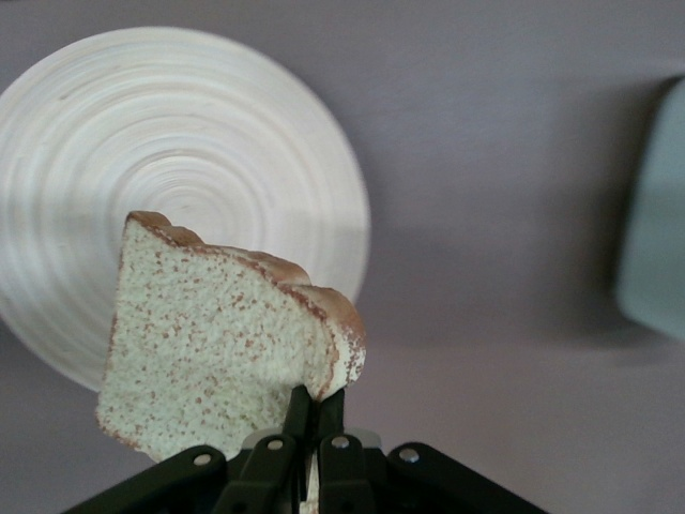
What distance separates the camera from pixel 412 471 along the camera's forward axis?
102 millimetres

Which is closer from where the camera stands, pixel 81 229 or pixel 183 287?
pixel 183 287

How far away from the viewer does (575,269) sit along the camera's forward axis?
42.8 centimetres

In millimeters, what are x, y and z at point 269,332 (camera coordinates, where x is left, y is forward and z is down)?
(28, 152, 27)

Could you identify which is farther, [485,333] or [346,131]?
[485,333]

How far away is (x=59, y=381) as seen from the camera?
38.3 cm

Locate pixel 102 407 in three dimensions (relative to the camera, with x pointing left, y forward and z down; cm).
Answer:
(10.4, 17.7, 6.4)

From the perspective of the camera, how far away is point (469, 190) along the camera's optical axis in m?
0.394

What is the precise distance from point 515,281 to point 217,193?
30.1 centimetres

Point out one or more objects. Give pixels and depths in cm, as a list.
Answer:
- bread [219, 343]: 15.8 cm
- pale grooved plate [194, 140]: 33.1 cm

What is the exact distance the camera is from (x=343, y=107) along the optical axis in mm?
362

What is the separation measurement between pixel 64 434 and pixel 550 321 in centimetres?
50.3

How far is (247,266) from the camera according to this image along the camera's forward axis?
155 mm

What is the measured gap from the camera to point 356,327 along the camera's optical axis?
0.488 ft

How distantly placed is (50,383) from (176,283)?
31.9cm

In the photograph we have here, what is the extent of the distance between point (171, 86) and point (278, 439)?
28.8 centimetres

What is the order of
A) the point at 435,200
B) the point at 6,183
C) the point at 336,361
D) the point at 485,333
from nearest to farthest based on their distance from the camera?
the point at 336,361, the point at 6,183, the point at 435,200, the point at 485,333

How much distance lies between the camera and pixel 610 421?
0.483m
